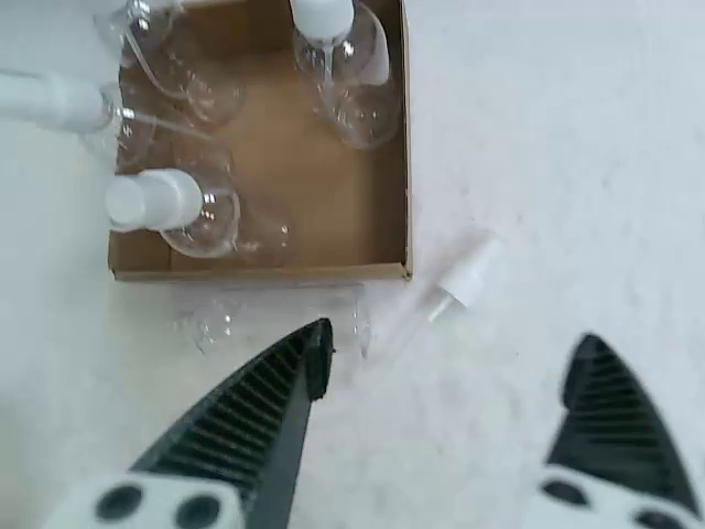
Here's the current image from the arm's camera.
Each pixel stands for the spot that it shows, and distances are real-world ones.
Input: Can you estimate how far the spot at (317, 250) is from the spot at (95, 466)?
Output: approx. 18.7 cm
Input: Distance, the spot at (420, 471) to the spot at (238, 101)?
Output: approx. 24.3 cm
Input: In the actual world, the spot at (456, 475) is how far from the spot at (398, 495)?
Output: approx. 3.4 cm
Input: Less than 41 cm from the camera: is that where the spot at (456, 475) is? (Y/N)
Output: Y
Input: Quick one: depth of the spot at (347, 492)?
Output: approx. 27.7 cm
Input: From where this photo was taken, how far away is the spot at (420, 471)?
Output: approx. 27.2 cm
